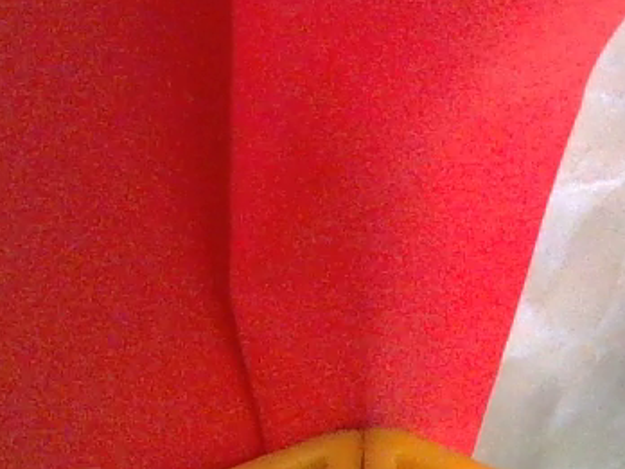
<question>How far into the scene is the point at x=257, y=381, counting from the camera? No need to be exact.</question>
<answer>8 cm</answer>
<question>Of the point at x=539, y=358 and the point at x=277, y=218, which sits deeper in the scene?</question>
<answer>the point at x=539, y=358</answer>
<question>Estimate the distance that separates the point at x=311, y=453 and the point at x=108, y=232. No need to be exact.</question>
<answer>4 cm</answer>
<question>What's the depth of the point at x=589, y=137 in this frame? No need to be exact.</question>
<answer>10 cm</answer>
<question>How far from the camera would you say the point at x=530, y=112 is? No need to be exact.</question>
<answer>8 cm</answer>
<question>What's the distance to the point at x=108, y=232 from the camera position? No need to be exact.</question>
<answer>6 cm</answer>
<question>Measure how far the point at x=539, y=358 and the point at x=257, y=381 are from each other. No need to be exact.</question>
<answer>6 cm</answer>
